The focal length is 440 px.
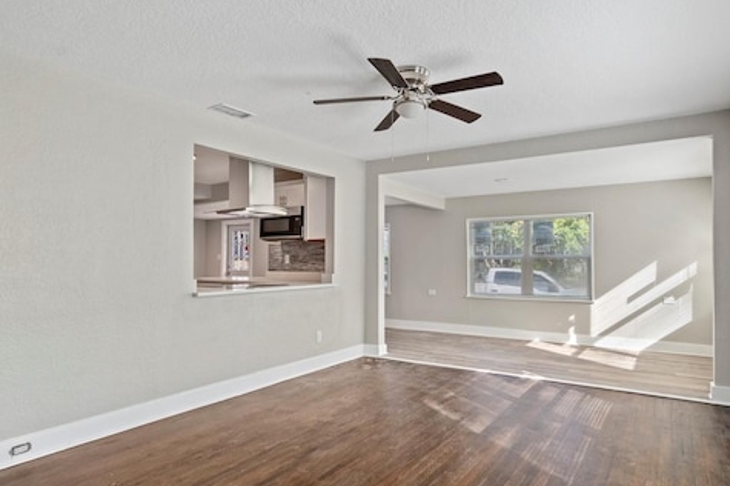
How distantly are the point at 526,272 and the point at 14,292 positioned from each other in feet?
22.1

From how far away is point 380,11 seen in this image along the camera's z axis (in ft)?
8.33

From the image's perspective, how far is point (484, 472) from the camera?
8.55ft

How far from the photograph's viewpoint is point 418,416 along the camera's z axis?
3633 millimetres

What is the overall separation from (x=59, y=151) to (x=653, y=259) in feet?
23.2

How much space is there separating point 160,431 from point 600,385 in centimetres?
414

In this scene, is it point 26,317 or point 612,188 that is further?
point 612,188

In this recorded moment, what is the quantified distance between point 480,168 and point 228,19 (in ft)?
12.0

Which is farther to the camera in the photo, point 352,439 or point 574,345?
point 574,345

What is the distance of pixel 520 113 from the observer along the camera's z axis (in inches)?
160

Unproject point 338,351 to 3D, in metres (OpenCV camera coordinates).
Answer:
(-0.32, 1.40, 5.66)

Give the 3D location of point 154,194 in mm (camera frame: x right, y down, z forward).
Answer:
(-1719, -387, 3821)

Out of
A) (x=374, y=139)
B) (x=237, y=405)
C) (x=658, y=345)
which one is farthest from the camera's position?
(x=658, y=345)

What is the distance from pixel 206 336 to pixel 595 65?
152 inches

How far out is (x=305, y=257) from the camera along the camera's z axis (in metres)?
7.75

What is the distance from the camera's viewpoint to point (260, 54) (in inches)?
122

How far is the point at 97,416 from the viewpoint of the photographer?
3351 millimetres

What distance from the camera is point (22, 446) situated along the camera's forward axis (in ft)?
9.77

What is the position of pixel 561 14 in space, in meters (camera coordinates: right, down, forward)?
(1.11, -1.27, 2.51)

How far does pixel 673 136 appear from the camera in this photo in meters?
4.09

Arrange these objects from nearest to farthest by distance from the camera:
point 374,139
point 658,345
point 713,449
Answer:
point 713,449, point 374,139, point 658,345

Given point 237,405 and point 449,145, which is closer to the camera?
point 237,405

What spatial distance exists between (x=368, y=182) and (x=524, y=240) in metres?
3.10
